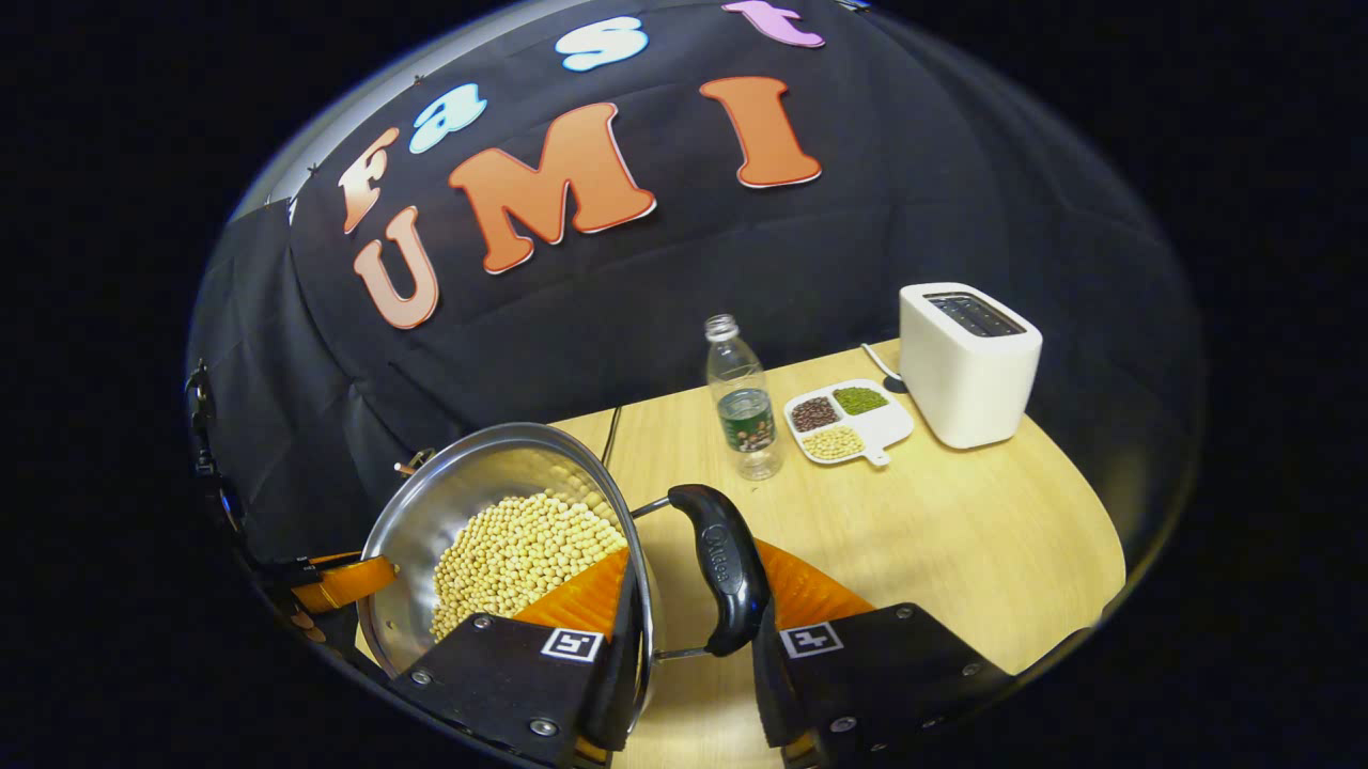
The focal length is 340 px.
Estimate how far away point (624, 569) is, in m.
0.11
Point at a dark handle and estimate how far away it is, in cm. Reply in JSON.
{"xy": [729, 556], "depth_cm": 10.2}
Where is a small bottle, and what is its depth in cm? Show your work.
Location: (733, 364)
Edge pixels: (715, 403), (766, 389)
Span in pixels = √((766 - 715)² + (403 - 389)²) = 53 px
Physical span ≈ 5.4 cm
Depth = focal length × physical span / span in pixels = 340 × 5.4 / 53 = 34.6 cm
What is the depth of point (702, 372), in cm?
69.5
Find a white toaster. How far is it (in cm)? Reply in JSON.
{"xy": [970, 343], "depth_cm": 24.8}
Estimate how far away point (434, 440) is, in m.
0.70
